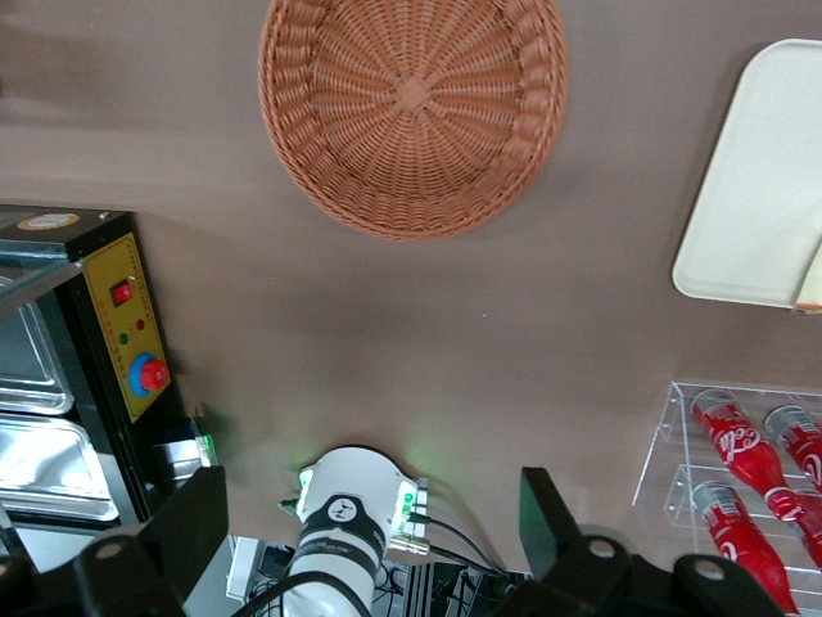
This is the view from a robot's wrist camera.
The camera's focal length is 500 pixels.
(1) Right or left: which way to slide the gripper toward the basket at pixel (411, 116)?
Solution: right
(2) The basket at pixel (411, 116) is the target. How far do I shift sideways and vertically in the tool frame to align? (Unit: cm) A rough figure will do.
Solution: 1 centimeter to the right and 20 centimeters up
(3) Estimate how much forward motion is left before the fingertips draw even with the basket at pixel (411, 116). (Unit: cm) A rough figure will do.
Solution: about 39 centimeters
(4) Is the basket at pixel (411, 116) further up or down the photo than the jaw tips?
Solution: up
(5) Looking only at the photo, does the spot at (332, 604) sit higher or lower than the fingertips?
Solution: lower
